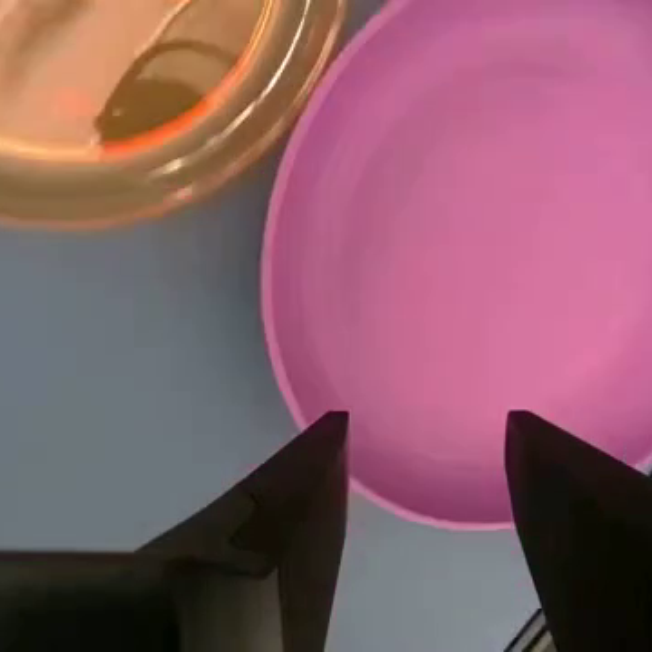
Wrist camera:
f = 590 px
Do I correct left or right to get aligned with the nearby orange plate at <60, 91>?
left
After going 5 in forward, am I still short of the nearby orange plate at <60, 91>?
No.
